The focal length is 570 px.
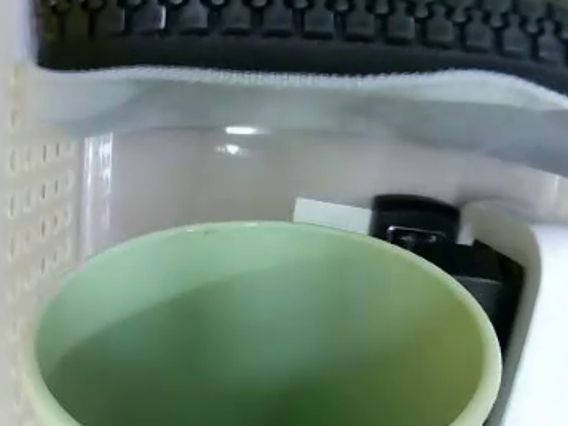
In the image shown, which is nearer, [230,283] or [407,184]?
[230,283]

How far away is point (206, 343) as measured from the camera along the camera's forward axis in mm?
122

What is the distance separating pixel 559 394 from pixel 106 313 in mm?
147

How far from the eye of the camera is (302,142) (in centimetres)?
22.3

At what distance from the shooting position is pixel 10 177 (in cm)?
21.5

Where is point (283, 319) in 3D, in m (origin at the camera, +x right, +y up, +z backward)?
(0.000, -0.023, -0.122)

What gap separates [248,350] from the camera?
12.4 centimetres

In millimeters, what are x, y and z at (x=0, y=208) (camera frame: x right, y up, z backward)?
(-116, 5, -217)

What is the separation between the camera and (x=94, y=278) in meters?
0.10

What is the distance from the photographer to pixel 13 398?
0.23m

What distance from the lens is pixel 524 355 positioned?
0.16 metres

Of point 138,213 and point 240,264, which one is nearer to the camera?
point 240,264

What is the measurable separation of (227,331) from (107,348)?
0.089 ft

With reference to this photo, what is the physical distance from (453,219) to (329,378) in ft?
0.36

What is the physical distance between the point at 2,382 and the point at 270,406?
16.3cm

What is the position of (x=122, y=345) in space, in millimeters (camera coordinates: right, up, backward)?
(-32, -26, -110)

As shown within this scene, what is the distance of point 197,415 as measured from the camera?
127 mm

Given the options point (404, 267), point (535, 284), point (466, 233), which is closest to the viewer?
point (404, 267)

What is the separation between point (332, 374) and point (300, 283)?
22 mm

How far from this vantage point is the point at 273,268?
4.70 inches

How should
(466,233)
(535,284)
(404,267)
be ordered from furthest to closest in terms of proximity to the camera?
(466,233) → (535,284) → (404,267)

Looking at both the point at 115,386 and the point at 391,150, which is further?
the point at 391,150
